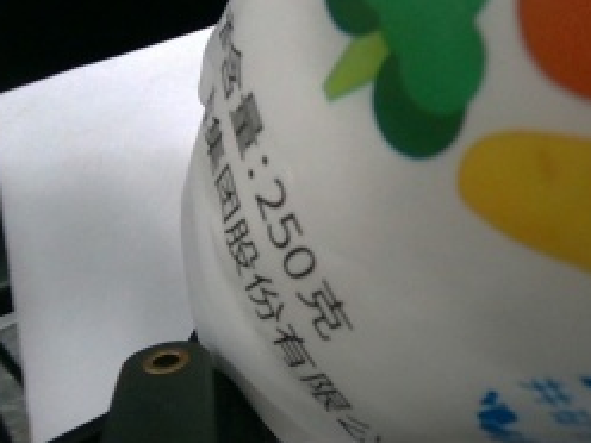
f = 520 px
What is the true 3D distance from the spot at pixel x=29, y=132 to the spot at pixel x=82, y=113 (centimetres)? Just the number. 2.8
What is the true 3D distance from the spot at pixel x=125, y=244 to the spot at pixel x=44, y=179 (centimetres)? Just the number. 7.5
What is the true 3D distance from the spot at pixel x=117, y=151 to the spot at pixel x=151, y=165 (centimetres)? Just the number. 2.6
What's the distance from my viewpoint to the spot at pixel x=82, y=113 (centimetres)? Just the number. 30.8
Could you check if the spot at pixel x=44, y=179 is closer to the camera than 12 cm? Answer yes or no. no
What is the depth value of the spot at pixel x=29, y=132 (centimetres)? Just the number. 30.2
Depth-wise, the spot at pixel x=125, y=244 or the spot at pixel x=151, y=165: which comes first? spot at pixel x=125, y=244
